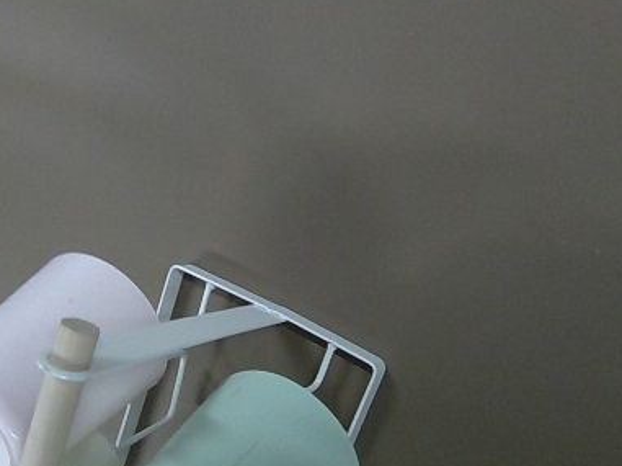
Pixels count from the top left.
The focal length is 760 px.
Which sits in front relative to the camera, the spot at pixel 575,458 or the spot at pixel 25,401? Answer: The spot at pixel 25,401 sits closer.
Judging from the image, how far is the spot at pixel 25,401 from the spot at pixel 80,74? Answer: Roughly 24.5 cm.
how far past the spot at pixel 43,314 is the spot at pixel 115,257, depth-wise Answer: The spot at pixel 115,257 sits 14.6 cm further back.
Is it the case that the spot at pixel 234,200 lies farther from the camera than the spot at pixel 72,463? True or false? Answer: true
